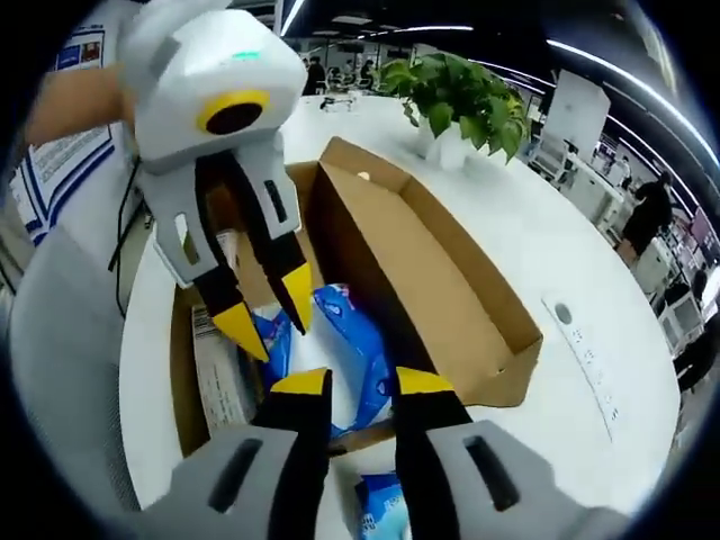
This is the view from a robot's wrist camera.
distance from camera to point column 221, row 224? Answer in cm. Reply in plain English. The distance from the camera to point column 221, row 224 comes out to 27.1 cm.
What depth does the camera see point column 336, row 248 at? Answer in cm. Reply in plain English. The z-distance from the camera to point column 336, row 248 is 24.7 cm.
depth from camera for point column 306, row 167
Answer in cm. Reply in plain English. Along the camera's viewing axis, point column 306, row 167 is 27.5 cm out.
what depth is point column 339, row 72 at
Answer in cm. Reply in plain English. The distance from the camera to point column 339, row 72 is 432.6 cm.
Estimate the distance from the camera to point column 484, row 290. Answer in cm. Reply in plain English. Relative to the camera, point column 484, row 290 sits at a depth of 24.4 cm.
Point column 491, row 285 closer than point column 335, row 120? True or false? True.
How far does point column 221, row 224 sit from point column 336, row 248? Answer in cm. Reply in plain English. From point column 336, row 248 to point column 221, row 224 it is 16.5 cm.
